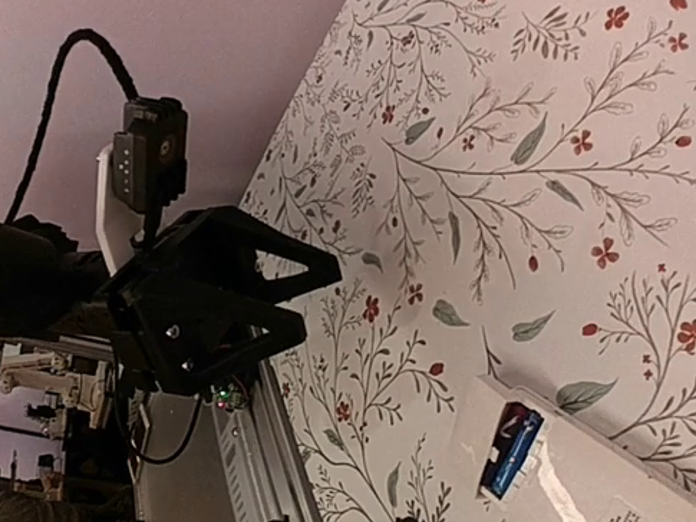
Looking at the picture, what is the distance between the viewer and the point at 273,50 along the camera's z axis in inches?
23.46

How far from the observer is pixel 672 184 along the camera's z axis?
18.3 cm

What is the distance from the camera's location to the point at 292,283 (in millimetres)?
279

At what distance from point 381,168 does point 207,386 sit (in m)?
0.224

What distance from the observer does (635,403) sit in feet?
0.573

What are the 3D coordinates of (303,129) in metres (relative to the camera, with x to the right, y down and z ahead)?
(-0.049, -0.148, 0.537)

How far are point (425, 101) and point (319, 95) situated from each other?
0.203 m

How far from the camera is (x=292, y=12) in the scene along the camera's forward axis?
572 mm

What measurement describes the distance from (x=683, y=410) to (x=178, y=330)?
0.740ft

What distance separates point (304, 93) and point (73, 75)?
0.300m

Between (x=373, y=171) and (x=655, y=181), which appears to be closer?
(x=655, y=181)

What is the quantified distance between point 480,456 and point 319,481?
16.4 centimetres

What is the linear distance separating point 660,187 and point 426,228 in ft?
0.518

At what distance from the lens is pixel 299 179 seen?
511 mm

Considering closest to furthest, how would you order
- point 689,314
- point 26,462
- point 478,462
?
1. point 689,314
2. point 478,462
3. point 26,462

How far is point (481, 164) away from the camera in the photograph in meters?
0.290

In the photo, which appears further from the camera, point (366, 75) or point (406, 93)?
point (366, 75)

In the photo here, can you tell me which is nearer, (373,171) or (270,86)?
(373,171)

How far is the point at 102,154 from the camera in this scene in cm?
21.1

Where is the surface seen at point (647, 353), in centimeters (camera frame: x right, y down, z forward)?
(12.6, 3.7, 17.6)

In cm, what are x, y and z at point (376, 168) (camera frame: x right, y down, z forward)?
(2.3, -7.4, 39.0)

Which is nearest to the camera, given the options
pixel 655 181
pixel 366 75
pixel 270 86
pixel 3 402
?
pixel 655 181

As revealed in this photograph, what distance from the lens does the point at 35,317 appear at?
0.240 metres
